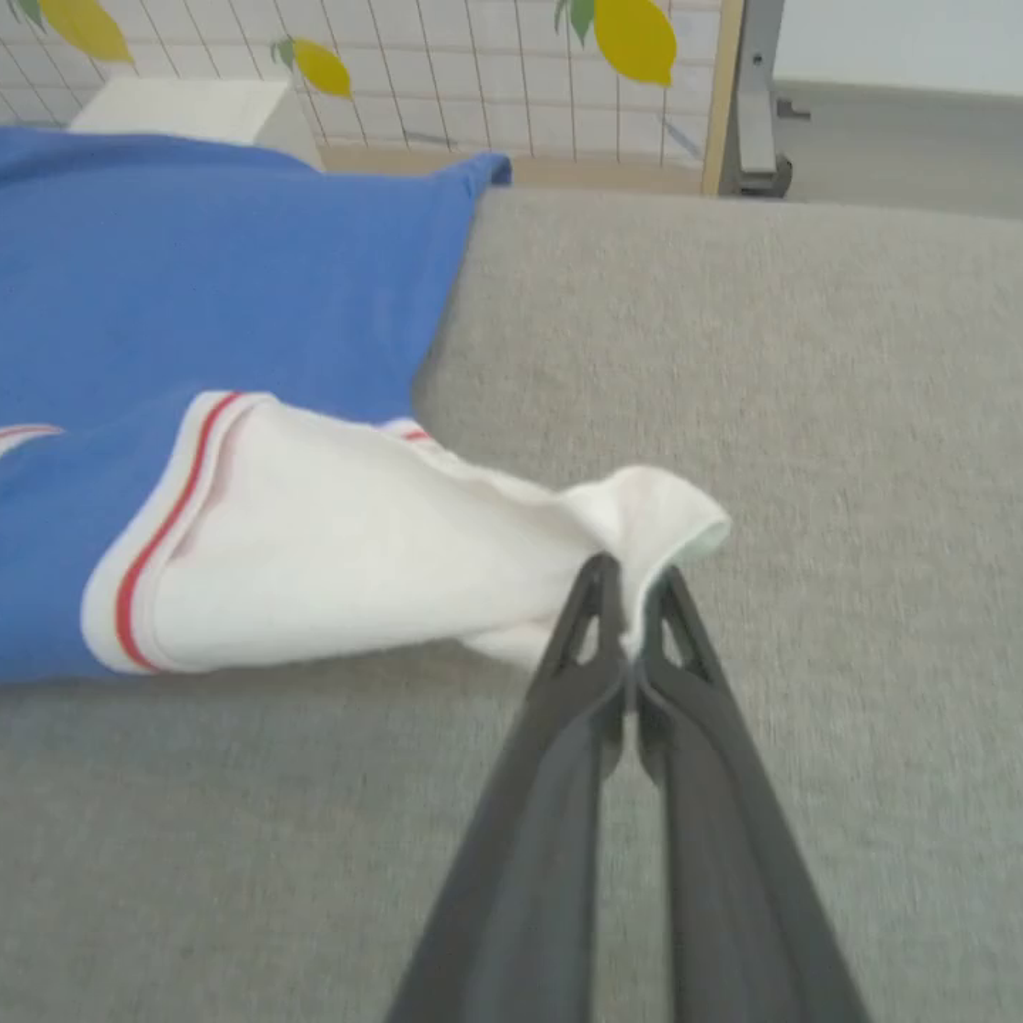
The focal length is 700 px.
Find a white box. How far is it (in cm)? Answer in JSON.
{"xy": [181, 105], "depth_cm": 73.2}
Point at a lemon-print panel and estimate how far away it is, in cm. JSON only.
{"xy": [407, 57], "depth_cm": 72.0}
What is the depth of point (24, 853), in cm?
16.8
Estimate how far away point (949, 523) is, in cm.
22.1
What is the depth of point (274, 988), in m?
0.154
